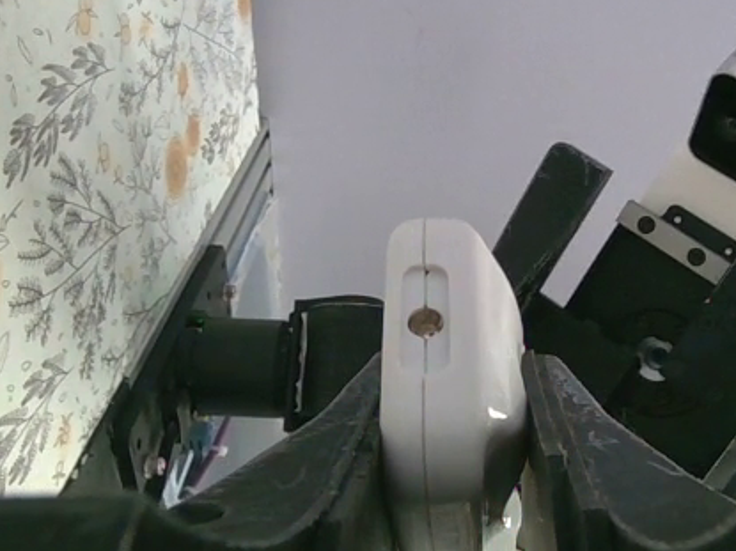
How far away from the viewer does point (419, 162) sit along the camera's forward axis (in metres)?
0.758

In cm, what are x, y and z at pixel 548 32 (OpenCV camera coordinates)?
(16.5, -22.2, 67.6)

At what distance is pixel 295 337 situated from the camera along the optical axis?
1.571 feet

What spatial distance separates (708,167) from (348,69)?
0.510 m

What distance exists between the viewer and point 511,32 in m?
0.680

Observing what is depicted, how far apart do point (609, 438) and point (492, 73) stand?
649 mm

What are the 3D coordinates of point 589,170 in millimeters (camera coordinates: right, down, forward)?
(73, -34, 243)

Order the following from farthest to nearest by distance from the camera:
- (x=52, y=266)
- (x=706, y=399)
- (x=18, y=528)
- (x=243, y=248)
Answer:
1. (x=243, y=248)
2. (x=52, y=266)
3. (x=706, y=399)
4. (x=18, y=528)

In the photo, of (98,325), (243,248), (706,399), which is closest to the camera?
(706,399)

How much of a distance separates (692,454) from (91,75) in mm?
305

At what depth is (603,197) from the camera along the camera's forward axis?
0.757 metres

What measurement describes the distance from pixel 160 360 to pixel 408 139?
14.88 inches

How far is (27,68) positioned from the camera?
313 mm

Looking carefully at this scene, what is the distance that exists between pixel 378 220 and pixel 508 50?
220mm

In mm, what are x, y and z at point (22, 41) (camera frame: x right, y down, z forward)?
(-129, -89, 308)

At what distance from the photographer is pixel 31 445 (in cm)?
32.8

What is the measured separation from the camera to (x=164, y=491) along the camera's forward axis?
0.464 meters

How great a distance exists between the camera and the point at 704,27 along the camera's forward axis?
655 mm

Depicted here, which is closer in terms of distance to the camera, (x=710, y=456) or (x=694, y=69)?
(x=710, y=456)

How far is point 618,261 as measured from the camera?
0.851ft

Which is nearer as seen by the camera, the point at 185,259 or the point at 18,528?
the point at 18,528

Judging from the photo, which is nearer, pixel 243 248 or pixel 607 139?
pixel 243 248

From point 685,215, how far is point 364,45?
500mm
